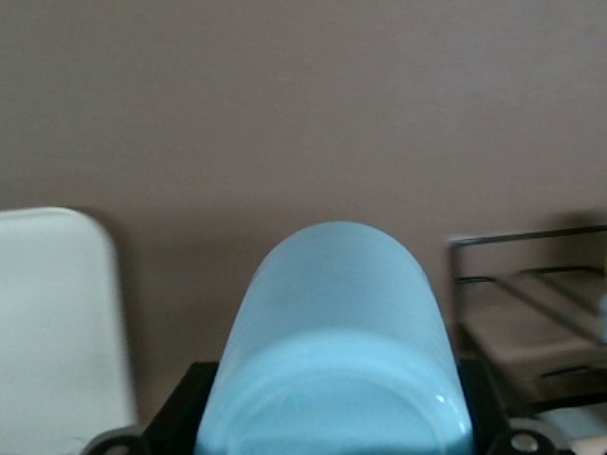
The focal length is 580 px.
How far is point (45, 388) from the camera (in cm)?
37.6
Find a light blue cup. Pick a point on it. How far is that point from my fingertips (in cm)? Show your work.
Where the fingertips would meet: pixel (339, 384), depth ≈ 16.4 cm
Light blue cup: pixel (336, 413), depth ≈ 11.1 cm
Forward = object depth − fingertip depth = 11.1 − 16.4 = -5.3 cm
Right of the fingertips ≈ 0.3 cm
Down from the fingertips ≈ -1.5 cm
Total distance = √(forward² + right² + down²) = √((-5.3)² + 0.3² + (-1.5)²) = 5.5 cm
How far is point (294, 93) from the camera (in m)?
0.387
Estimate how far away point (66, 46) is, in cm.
36.7
